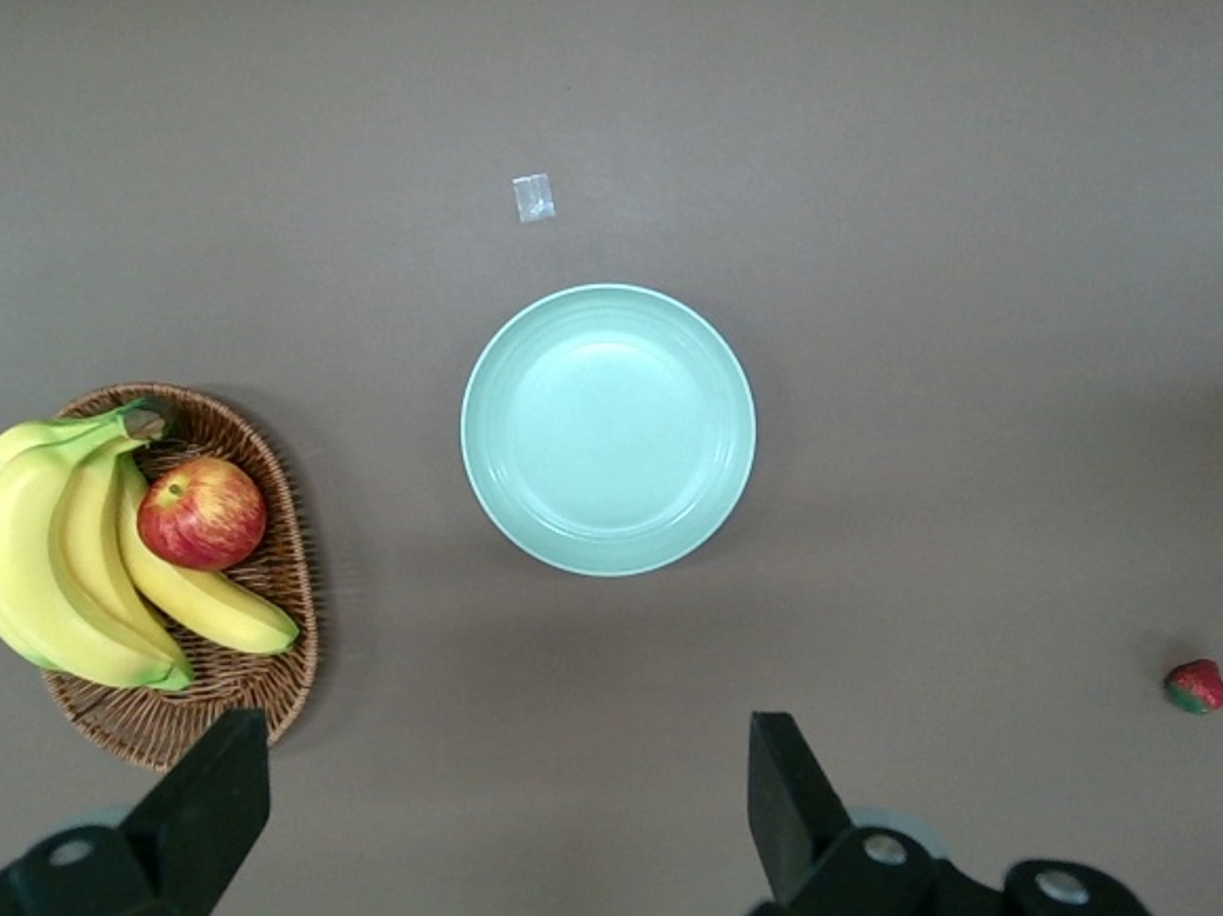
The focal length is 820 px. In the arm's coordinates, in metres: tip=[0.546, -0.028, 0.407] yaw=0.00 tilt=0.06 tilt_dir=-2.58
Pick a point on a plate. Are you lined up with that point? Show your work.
Plate: pixel (609, 420)
Spot straight below the gripper: (579, 438)
Error right in the picture ≈ 0.021 m
Error up in the picture ≈ 0.013 m
Picture right, in the arm's axes = (cos(yaw), sin(yaw)) = (cos(0.00), sin(0.00)) = (1.000, 0.000)
Picture up, in the arm's axes = (-sin(yaw), cos(yaw)) = (0.000, 1.000)
Move = error right × picture right + error up × picture up = 0.021 × (1.000, 0.000) + 0.013 × (0.000, 1.000) = (0.021, 0.013) m
Goal = tip + move = (0.546, -0.028) + (0.021, 0.013) = (0.567, -0.015) m
Distance to move = √(0.021² + 0.013²) = 0.025 m
Lined up (within 0.02 m)? 0.025 ≥ 0.02, so no
